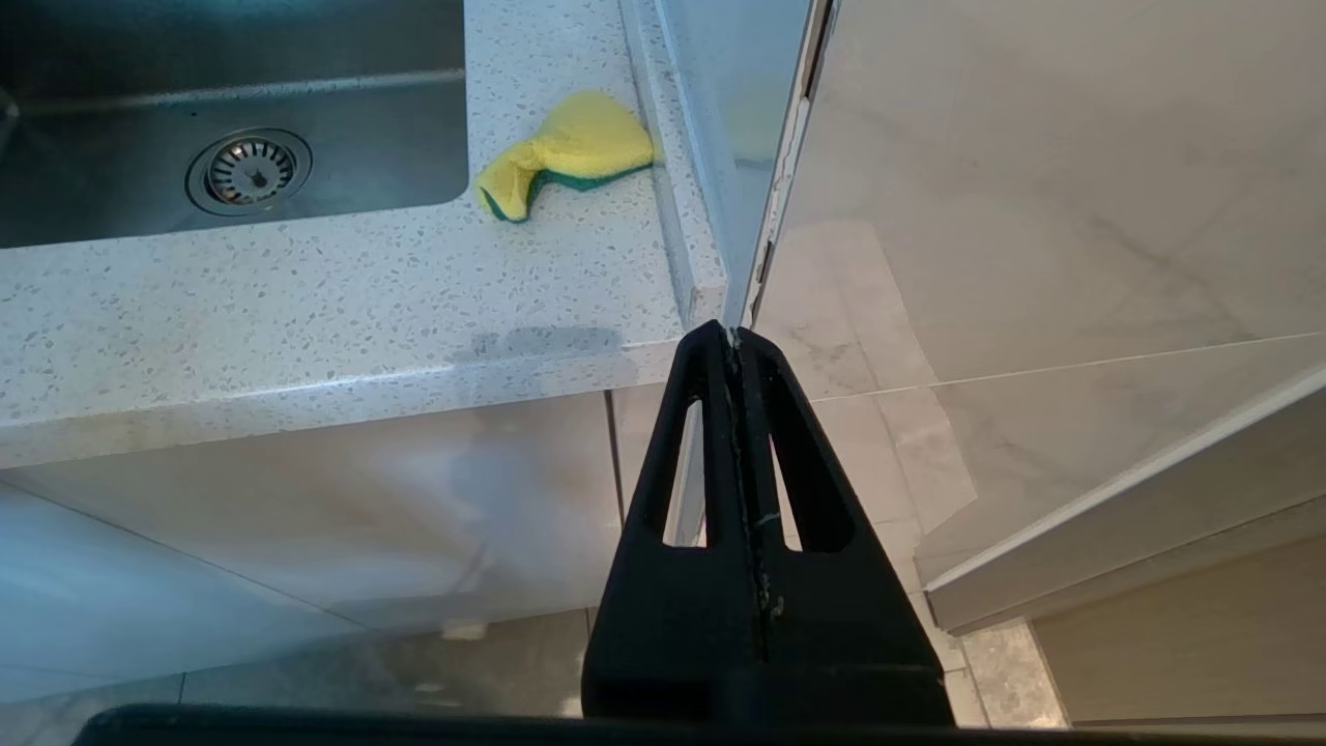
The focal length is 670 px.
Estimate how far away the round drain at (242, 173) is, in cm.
62.2
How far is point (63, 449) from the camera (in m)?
0.301
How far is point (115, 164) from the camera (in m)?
0.646
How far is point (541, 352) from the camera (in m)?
0.318
